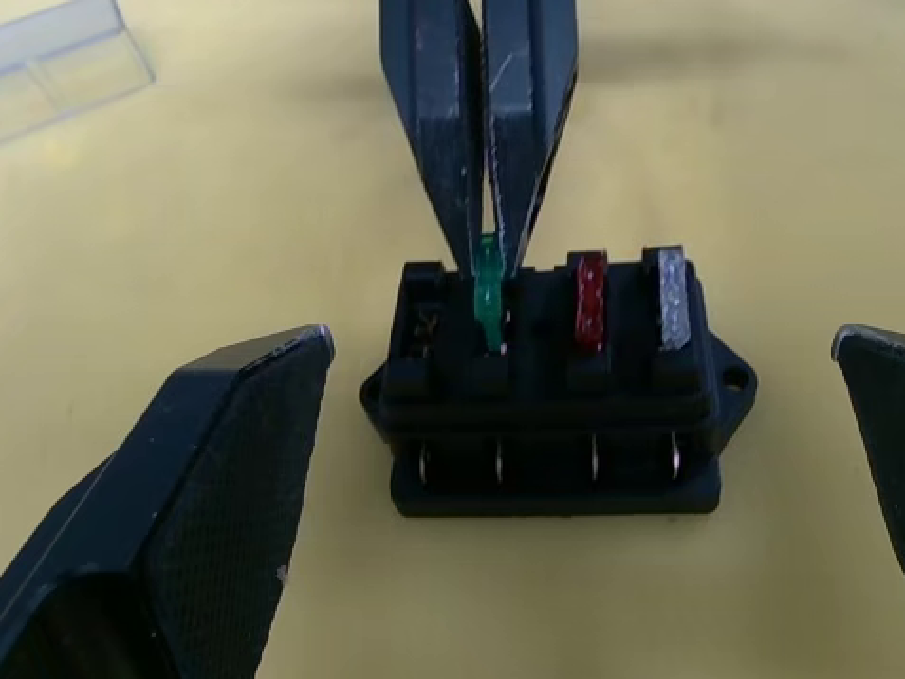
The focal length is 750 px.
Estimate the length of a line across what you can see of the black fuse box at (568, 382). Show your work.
Real span: about 8.0 cm
Edges: (363, 386), (755, 379)
Span in the image = sqrt((755 - 363)^2 + (386 - 379)^2) = 392 px
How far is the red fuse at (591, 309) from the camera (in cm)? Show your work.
Real span: about 1.9 cm
Edges: (591, 253), (591, 353)
Span in the image = 353 - 253 = 100 px
Depth = focal length * real span / span in the image = 750 * 1.9 / 100 = 14.2 cm
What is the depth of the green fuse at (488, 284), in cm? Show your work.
Real span: about 2.1 cm
Edges: (488, 234), (488, 349)
Span in the image = 349 - 234 = 115 px
Depth = focal length * real span / span in the image = 750 * 2.1 / 115 = 13.7 cm
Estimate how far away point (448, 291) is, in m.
0.14
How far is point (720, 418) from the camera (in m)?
0.14
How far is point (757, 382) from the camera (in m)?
0.15
